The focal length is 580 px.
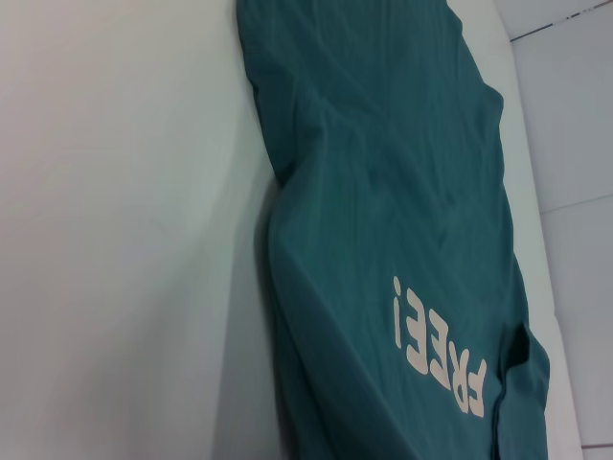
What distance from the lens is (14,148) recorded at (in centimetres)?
16.6

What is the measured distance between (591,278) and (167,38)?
33.36 inches

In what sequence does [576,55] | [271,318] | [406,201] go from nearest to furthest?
1. [271,318]
2. [406,201]
3. [576,55]

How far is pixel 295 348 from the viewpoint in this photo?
25.2 cm

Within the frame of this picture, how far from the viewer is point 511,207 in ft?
2.599

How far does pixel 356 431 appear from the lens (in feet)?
0.827

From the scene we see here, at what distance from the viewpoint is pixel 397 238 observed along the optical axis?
1.296 ft

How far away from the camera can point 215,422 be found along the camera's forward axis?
0.687 feet

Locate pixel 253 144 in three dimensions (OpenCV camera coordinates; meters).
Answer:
(-0.022, -0.042, 0.273)

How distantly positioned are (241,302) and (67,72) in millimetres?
107

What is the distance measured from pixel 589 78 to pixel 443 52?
53.5 cm

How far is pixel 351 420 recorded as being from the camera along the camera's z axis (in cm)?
25.1

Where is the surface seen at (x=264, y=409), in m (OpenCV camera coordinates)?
(-0.014, 0.071, 0.235)

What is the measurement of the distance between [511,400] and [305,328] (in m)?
0.361

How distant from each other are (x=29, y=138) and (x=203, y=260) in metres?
0.077

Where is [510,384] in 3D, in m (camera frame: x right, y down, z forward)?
(0.191, 0.138, 0.538)

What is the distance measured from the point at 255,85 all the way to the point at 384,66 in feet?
0.671

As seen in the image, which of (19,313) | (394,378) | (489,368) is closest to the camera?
(19,313)

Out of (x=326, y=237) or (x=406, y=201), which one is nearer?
(x=326, y=237)

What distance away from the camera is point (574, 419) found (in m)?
0.819

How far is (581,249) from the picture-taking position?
93.1 cm

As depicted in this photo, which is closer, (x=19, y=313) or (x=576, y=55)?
(x=19, y=313)
